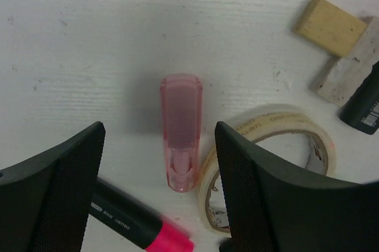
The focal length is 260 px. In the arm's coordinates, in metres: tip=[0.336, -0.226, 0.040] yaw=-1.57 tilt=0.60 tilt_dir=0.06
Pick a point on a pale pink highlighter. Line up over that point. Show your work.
Pale pink highlighter: pixel (180, 130)
Spot straight below the gripper: (160, 122)
Gap right in the image ≈ 0.014 m
Gap up in the image ≈ 0.000 m
Image right, in the arm's axes = (cos(yaw), sin(yaw)) = (cos(-1.57), sin(-1.57)) = (0.001, -1.000)
Image up, in the arm's axes = (-sin(yaw), cos(yaw)) = (1.000, 0.001)
Move = gap right × image right + gap up × image up = 0.014 × (0.001, -1.000) + 0.000 × (1.000, 0.001) = (0.000, -0.014) m
New position = tip + move = (0.336, -0.226) + (0.000, -0.014) = (0.336, -0.240) m
Length of the move = √(0.000² + (-0.014)²) = 0.014 m
Already lined up (within 0.02 m)? 0.014 < 0.02, so yes
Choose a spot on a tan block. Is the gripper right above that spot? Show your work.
Tan block: pixel (332, 26)
Spot straight below the gripper: (160, 122)
Gap right in the image ≈ 0.100 m
Gap up in the image ≈ 0.065 m
Image right, in the arm's axes = (cos(yaw), sin(yaw)) = (cos(-1.57), sin(-1.57)) = (0.001, -1.000)
Image up, in the arm's axes = (-sin(yaw), cos(yaw)) = (1.000, 0.001)
Move = gap right × image right + gap up × image up = 0.100 × (0.001, -1.000) + 0.065 × (1.000, 0.001) = (0.065, -0.100) m
New position = tip + move = (0.336, -0.226) + (0.065, -0.100) = (0.401, -0.326) m
Length of the move = √(0.065² + (-0.100)²) = 0.119 m
Lined up (within 0.02 m)? 0.119 ≥ 0.02, so no
